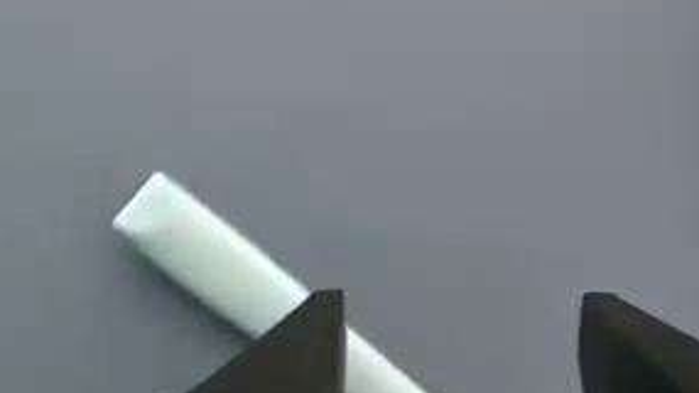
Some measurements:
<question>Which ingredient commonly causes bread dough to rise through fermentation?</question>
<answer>Yeast.</answer>
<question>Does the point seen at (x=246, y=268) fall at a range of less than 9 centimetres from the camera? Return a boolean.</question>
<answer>false</answer>
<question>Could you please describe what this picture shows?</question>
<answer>A pale, whitish bar-shaped object lies diagonally on a plain grey surface, with two dark gripper fingers visible at the lower edge of the image.</answer>
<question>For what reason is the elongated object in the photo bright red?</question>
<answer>It is not red; it is whitish.</answer>
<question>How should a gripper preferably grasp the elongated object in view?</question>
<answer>Across its narrow width, gently.</answer>
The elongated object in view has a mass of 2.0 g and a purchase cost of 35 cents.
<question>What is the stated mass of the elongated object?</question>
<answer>2.0 g</answer>
